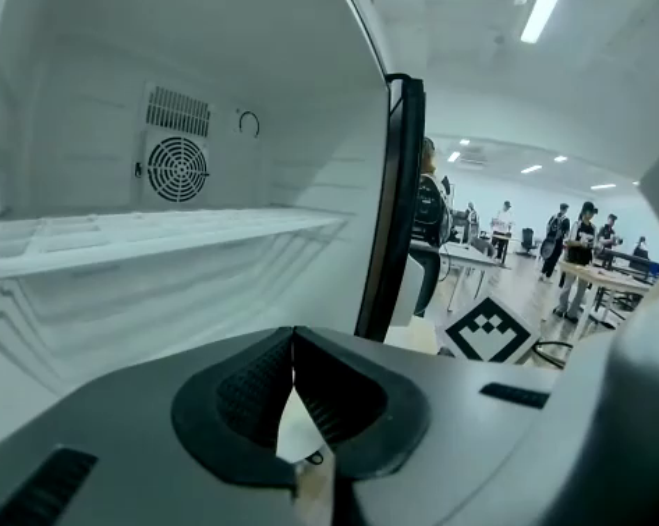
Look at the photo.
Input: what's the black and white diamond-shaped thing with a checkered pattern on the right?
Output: a visual marker board
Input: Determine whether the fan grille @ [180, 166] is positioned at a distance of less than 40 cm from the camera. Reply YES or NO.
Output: YES
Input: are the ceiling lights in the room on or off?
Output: the ceiling lights are on.
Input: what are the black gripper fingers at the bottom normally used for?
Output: grabbing and holding things
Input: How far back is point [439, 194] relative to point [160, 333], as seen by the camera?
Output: approx. 96.0 cm
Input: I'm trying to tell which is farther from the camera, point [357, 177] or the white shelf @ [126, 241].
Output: point [357, 177]
